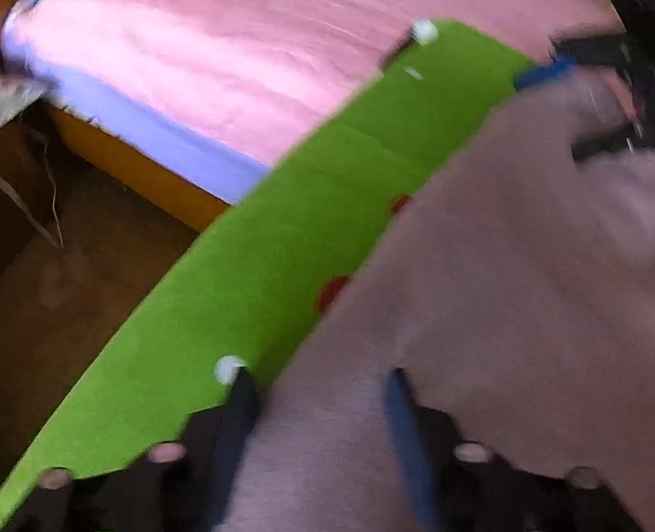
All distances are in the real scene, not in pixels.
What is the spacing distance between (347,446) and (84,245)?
85.4cm

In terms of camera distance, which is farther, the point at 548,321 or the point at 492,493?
the point at 548,321

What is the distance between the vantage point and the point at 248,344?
0.421ft

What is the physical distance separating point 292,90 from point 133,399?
1.199ft

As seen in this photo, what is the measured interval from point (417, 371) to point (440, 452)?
0.039 metres

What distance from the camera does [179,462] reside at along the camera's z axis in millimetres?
69

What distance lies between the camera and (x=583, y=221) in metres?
0.168

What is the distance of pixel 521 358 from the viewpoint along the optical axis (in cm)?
12.1

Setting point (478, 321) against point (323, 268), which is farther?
point (323, 268)

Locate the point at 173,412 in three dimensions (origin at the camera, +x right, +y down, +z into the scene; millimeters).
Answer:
(-49, 46, 112)

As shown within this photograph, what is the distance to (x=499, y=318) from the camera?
0.128m

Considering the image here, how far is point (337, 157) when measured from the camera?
0.180 m

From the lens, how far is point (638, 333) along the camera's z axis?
13.9 cm

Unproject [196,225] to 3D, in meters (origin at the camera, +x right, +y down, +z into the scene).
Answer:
(-0.266, -0.083, 0.763)

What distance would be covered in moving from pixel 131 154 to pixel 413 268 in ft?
2.212

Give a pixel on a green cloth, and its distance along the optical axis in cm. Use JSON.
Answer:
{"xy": [299, 224], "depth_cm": 15.7}

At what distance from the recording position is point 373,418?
10.4cm

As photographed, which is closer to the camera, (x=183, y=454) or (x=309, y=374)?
(x=183, y=454)

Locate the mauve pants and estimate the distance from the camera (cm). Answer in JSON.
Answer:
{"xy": [545, 312], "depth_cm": 13.3}
